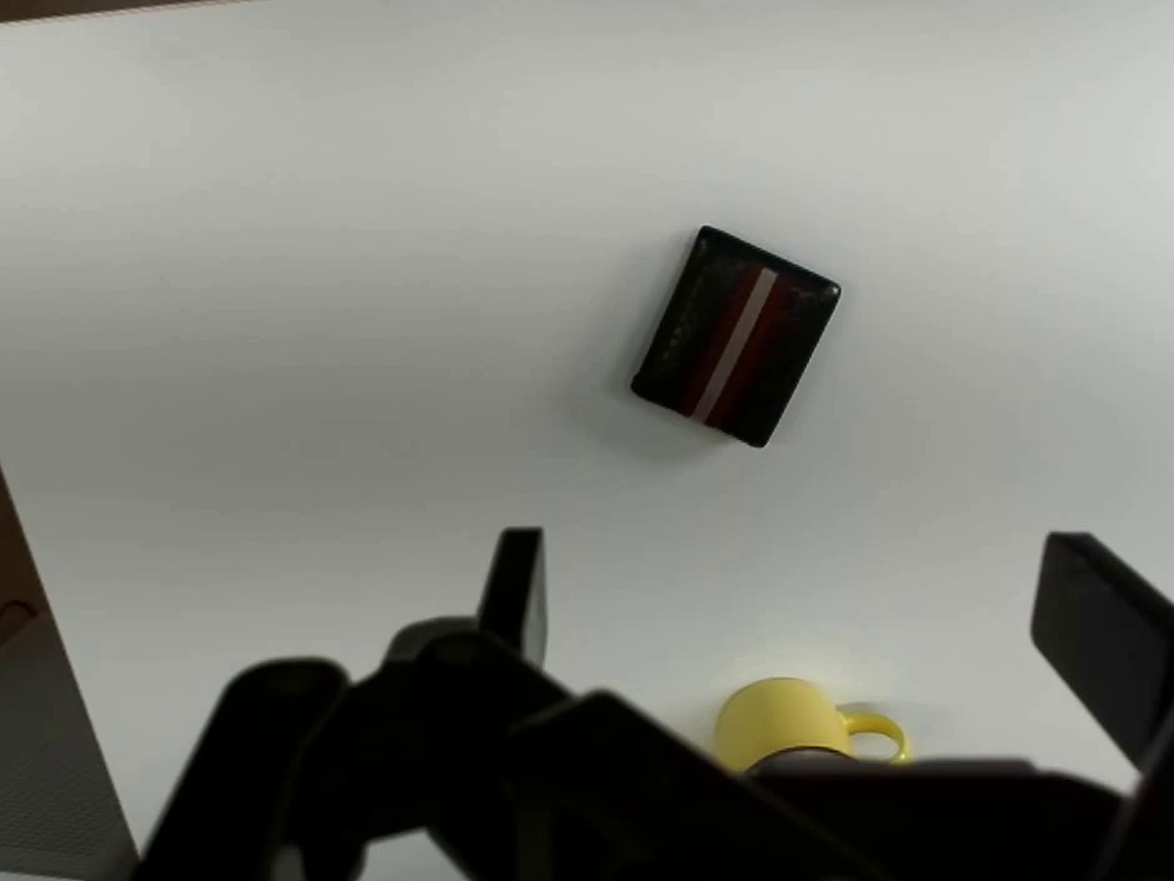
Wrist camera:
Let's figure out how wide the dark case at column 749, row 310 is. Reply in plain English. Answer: Looks like 3.4 inches.
